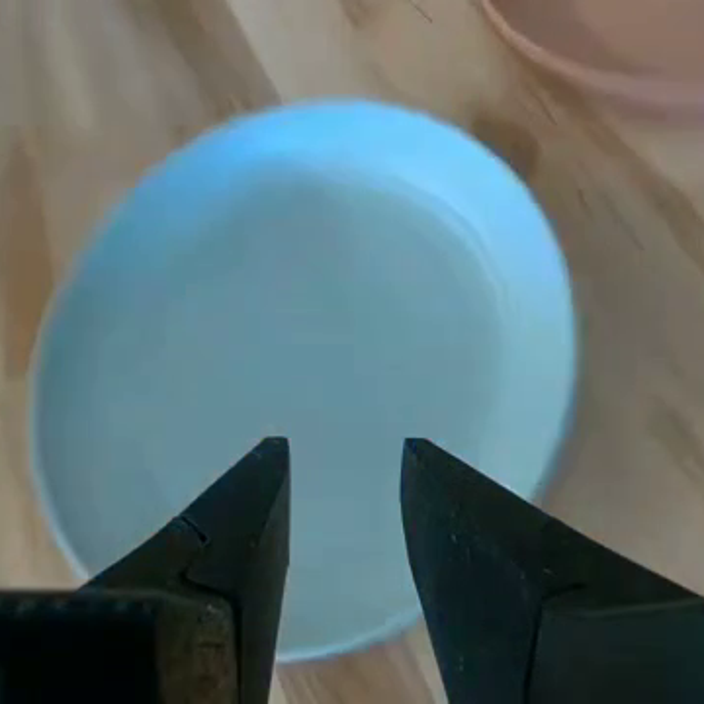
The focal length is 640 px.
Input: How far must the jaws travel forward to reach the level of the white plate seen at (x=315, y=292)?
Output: 5.8 inches
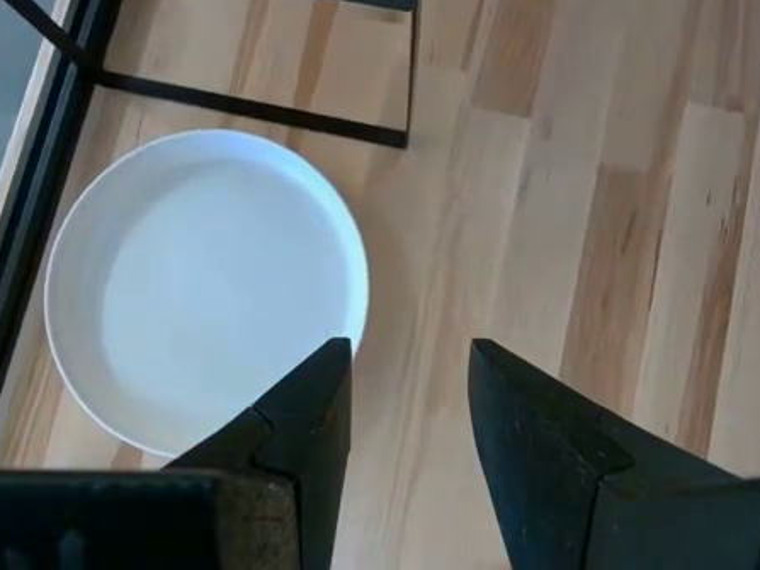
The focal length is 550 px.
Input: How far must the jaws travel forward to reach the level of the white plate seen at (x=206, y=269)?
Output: 8.5 inches
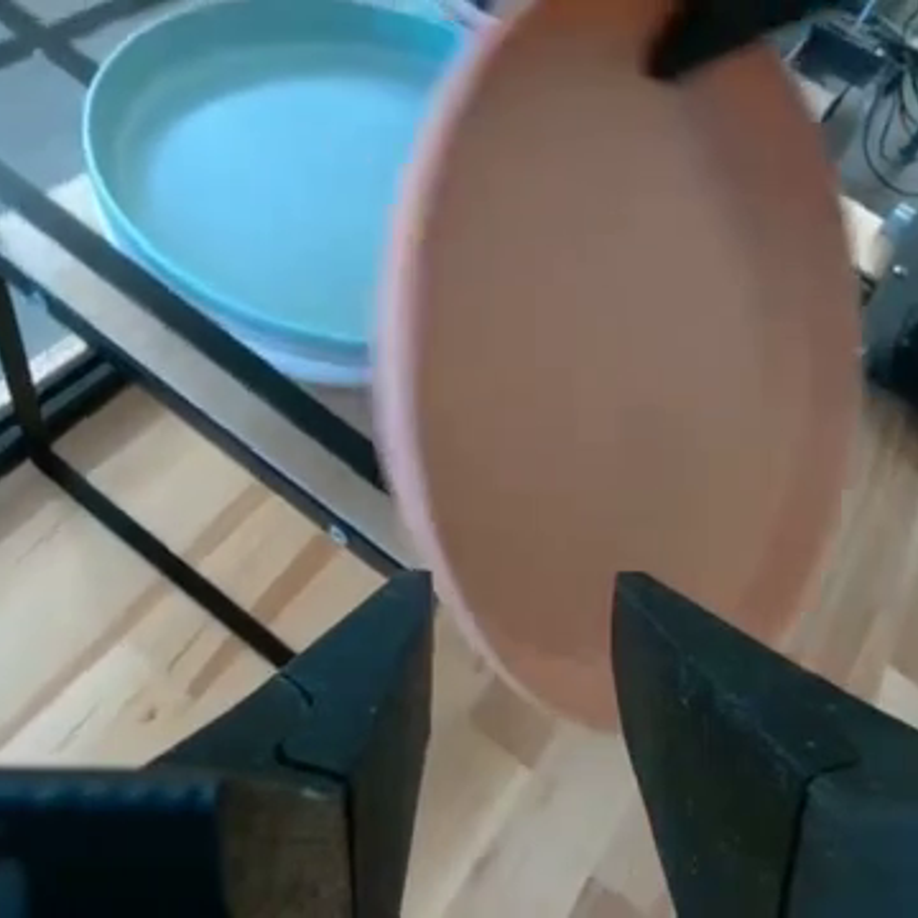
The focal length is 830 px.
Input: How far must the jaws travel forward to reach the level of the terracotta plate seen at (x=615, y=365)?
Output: 4.4 inches
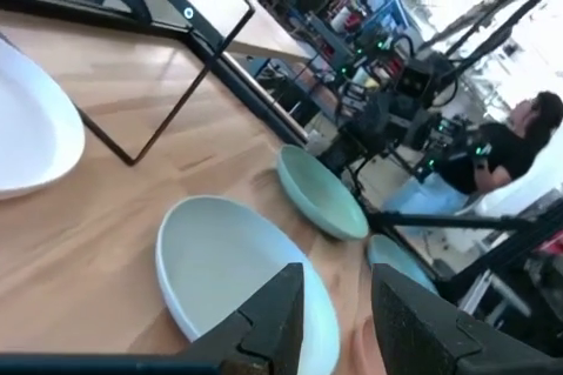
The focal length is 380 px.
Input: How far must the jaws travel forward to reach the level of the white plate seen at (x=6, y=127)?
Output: 7.5 inches
